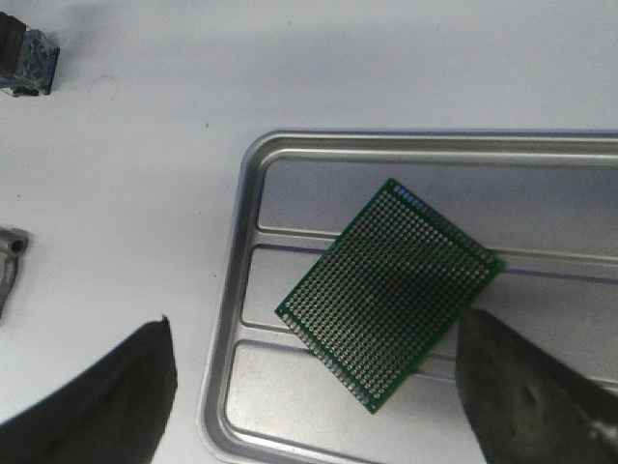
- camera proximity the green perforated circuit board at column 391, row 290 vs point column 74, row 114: The green perforated circuit board at column 391, row 290
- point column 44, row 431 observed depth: 71 mm
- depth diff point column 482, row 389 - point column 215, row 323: -119 mm
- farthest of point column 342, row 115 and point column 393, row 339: Point column 342, row 115
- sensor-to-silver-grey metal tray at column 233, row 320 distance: 221 mm
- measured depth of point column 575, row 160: 195 mm
